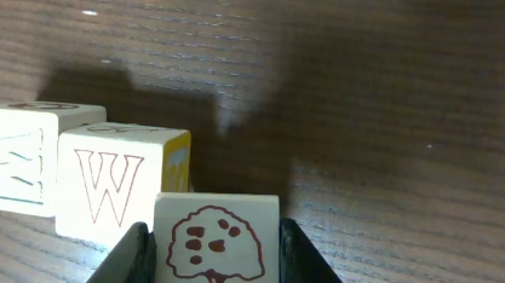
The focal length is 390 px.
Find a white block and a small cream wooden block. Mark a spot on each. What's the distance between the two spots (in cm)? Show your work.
White block: at (124, 161), depth ≈ 10.4 cm
Small cream wooden block: at (216, 229), depth ≈ 8.9 cm
Offset across the image ≈ 2.8 cm
Depth offset = 10.4 - 8.9 = 1.5 cm
Straight-line distance = √(offset across the image² + depth offset²) = √(2.8² + 1.5²) = 3.2 cm
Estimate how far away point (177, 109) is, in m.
0.132
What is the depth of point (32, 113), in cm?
11.0
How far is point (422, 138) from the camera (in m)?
0.117
